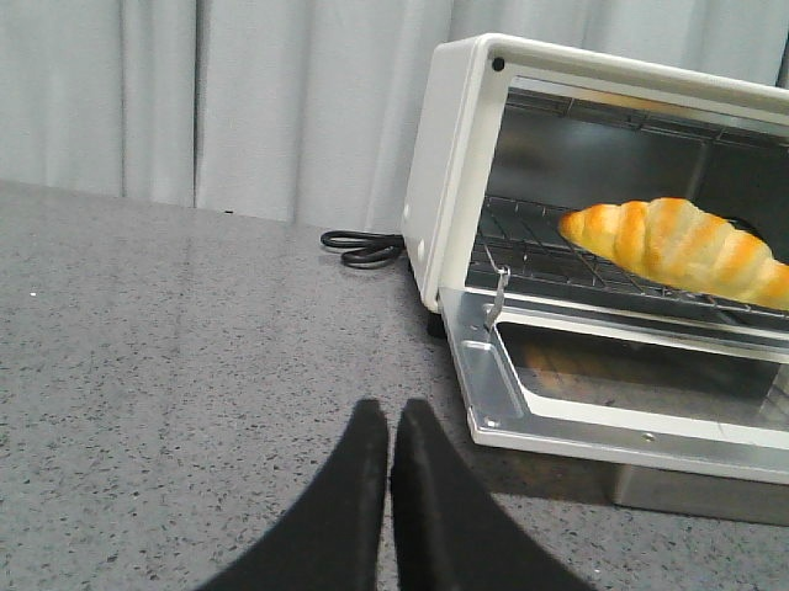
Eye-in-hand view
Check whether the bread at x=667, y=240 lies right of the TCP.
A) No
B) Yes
B
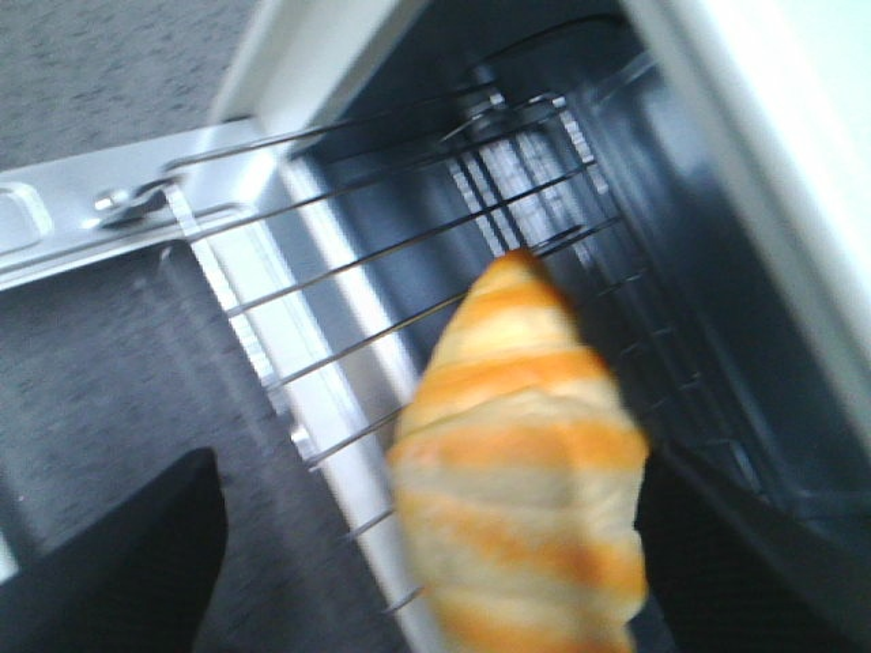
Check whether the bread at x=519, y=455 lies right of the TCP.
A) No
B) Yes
B
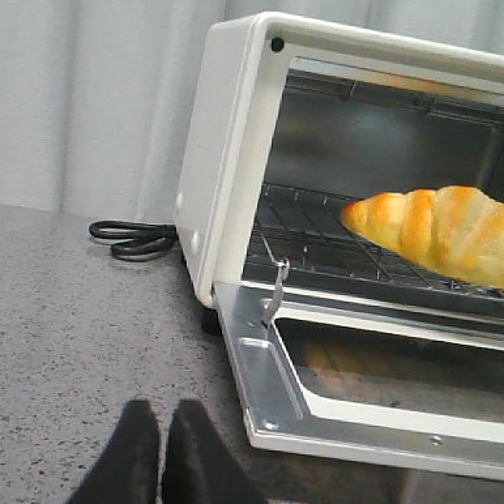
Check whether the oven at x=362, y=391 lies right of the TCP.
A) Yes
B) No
A
